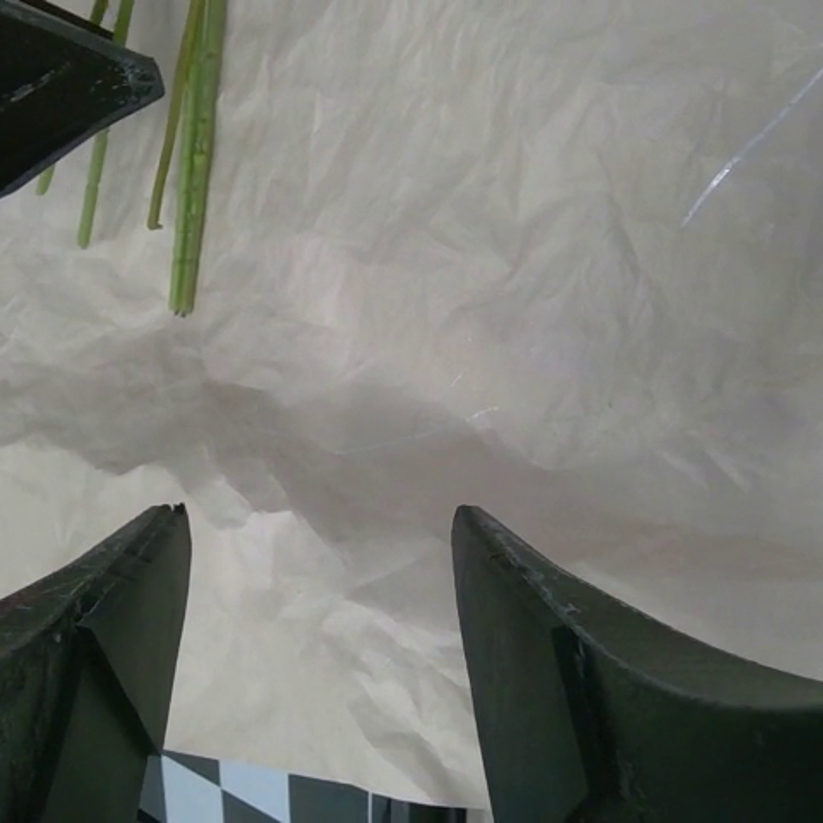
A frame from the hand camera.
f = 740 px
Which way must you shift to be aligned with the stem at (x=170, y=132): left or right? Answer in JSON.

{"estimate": "left"}

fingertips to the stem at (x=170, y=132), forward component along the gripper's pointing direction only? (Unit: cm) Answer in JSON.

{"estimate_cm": 18.2}

